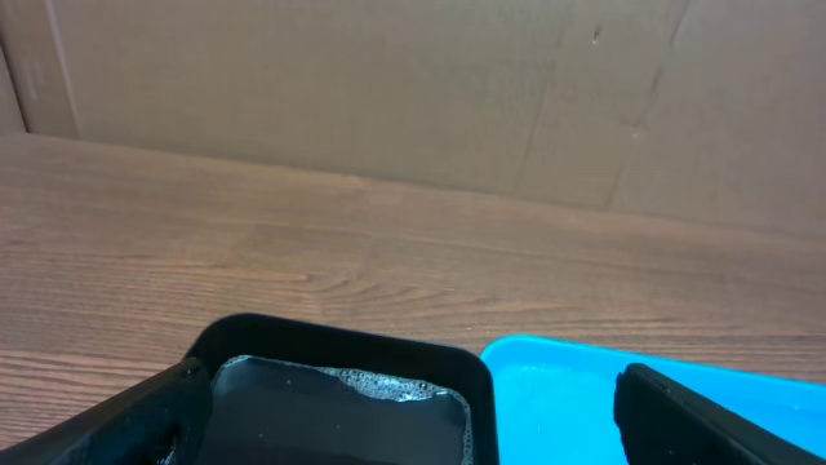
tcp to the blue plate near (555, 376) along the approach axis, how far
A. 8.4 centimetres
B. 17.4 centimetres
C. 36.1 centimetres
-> B. 17.4 centimetres
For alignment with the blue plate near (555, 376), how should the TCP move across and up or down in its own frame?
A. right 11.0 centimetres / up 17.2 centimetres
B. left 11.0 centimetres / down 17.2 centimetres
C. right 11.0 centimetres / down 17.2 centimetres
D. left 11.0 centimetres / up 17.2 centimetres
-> C. right 11.0 centimetres / down 17.2 centimetres
